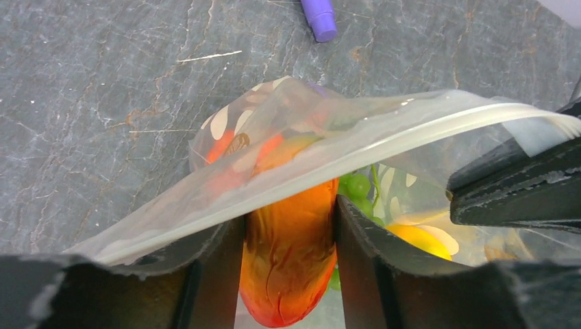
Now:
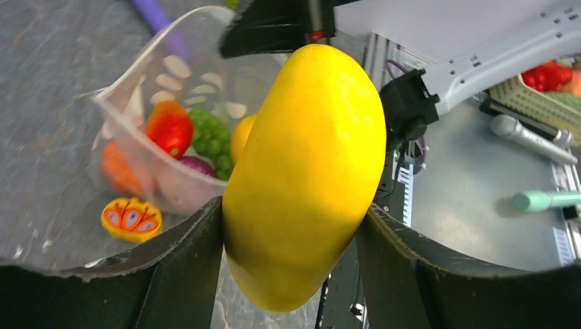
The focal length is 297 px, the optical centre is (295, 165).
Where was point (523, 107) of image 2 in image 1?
out of view
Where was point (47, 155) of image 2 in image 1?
[132, 136]
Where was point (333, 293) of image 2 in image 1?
out of view
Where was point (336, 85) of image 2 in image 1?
moved
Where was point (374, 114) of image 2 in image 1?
moved
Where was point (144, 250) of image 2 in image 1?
on the gripper
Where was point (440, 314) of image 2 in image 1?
on the gripper
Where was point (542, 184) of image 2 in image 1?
out of view
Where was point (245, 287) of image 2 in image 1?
moved
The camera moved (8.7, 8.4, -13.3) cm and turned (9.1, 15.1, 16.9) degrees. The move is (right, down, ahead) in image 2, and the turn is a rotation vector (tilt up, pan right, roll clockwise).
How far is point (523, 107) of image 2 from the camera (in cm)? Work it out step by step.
Match in image 1: out of view, so can't triangulate
Estimated depth ≈ 67.1 cm
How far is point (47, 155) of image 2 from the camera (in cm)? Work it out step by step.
Match in image 1: (132, 136)
Lens distortion: small
Without the rotation = (132, 136) rotated by (-9.1, -15.1, -16.9) degrees = (14, 255)
Parallax in y = 255 - 155 = 100 px
Pixels from centre = 255 - 165 = 90 px
Depth = (focal length × move down - pixels from centre × move ahead) / parallax = (297 × 8.4 - 90 × (-13.3)) / 100 = (2494.8 - (-1197)) / 100 = 3691.8 / 100 = 36.9 cm
